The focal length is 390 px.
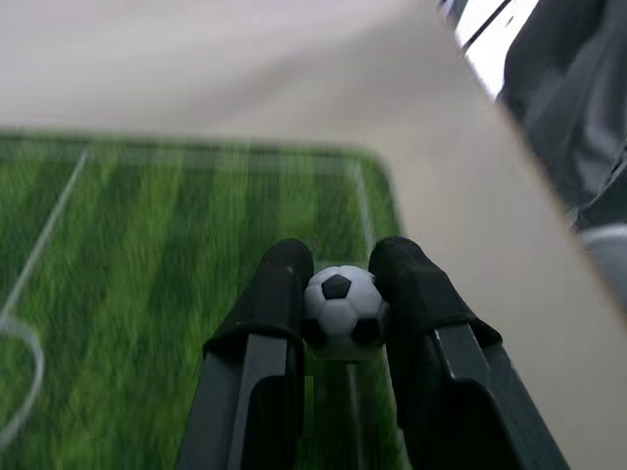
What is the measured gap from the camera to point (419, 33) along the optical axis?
0.263 meters

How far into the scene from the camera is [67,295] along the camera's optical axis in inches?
5.02

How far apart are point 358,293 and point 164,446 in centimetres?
6.8

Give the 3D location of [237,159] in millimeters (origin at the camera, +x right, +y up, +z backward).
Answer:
(-34, 35, -173)

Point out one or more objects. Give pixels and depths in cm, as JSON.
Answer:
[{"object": "soccer ball", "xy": [343, 305], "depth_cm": 8.2}]

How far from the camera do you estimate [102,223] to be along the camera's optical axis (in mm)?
147

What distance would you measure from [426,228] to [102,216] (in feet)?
0.418

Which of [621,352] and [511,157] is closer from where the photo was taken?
[621,352]

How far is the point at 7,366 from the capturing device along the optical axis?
11.2 centimetres

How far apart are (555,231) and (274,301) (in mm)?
140

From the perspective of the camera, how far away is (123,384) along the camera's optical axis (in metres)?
0.110

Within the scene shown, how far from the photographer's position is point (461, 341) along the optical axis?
6.2 cm

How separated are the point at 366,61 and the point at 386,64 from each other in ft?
0.040

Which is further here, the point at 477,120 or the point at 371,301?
the point at 477,120

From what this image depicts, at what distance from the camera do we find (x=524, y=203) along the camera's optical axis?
16.7cm

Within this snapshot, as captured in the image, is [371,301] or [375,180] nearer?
[371,301]

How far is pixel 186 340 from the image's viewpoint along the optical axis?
0.119 m

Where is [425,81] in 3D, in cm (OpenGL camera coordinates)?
(6.6, 9.1, -22.5)
